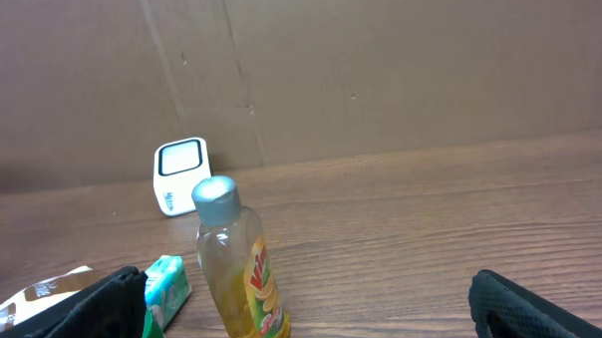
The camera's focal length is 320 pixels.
Q1. Suppose the yellow bottle at (233, 256) stays put and the gripper edges left from the camera's view. Does the gap between them shrink?
A1. Yes.

Q2. If a plan requires the teal packet at (166, 291) to be left of the gripper in the camera view, is that requirement met?
A2. Yes.

